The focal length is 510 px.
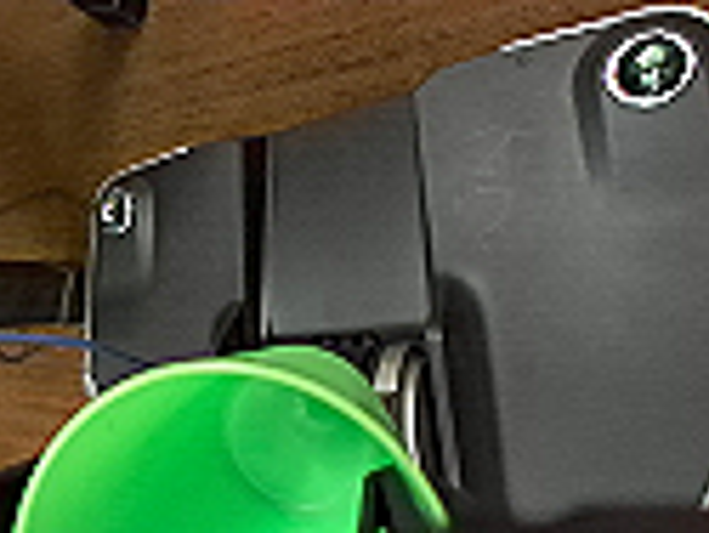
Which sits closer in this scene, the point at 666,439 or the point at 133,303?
the point at 666,439

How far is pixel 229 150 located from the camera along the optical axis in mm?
551

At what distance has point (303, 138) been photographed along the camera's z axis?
1.862ft

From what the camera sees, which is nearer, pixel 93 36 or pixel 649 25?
pixel 649 25

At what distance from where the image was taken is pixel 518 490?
14.57 inches

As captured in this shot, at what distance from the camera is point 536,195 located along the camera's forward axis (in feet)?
1.33

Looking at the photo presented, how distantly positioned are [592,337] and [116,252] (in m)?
0.51

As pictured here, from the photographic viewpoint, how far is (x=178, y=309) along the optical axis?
1.780ft

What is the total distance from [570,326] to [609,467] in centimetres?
9.8

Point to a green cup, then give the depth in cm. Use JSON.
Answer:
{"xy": [235, 456], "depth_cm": 17.4}

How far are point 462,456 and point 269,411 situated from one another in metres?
0.25

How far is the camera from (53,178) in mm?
853

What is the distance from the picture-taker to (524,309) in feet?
1.29

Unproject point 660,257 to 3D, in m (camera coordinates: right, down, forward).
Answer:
(0.213, -0.006, 0.369)

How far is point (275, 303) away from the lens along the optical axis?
529 mm

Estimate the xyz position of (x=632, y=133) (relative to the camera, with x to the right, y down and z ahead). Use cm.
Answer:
(20.2, -9.8, 38.5)

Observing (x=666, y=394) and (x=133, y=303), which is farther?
(x=133, y=303)

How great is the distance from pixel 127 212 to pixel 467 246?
1.296ft
